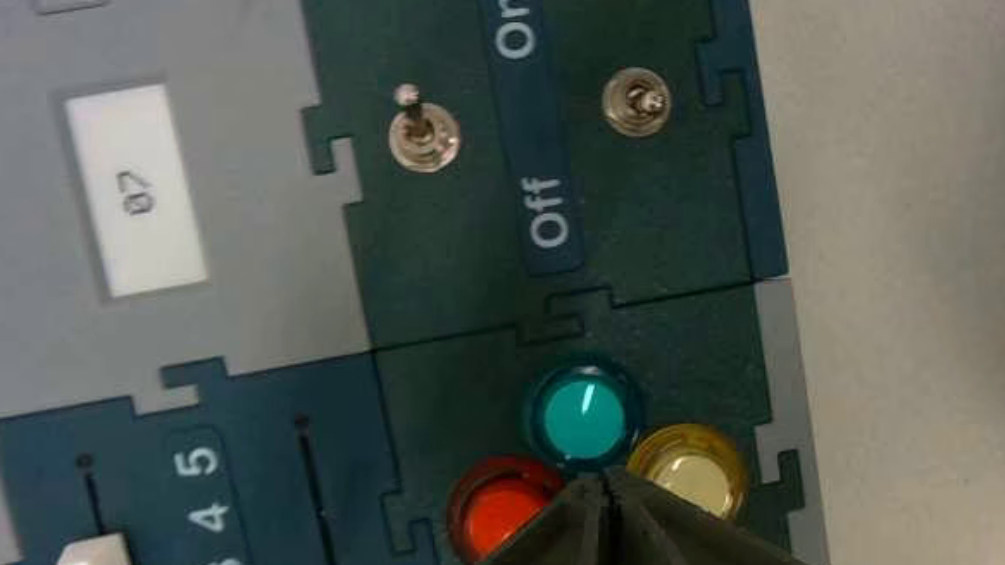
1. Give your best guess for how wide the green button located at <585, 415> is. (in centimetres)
2.1 centimetres
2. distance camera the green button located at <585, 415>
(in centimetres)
18.5 centimetres
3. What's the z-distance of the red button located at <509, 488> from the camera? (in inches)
7.4 inches
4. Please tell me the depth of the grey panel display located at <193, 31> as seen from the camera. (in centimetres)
17.7 centimetres
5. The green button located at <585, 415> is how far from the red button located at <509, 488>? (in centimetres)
2.6 centimetres
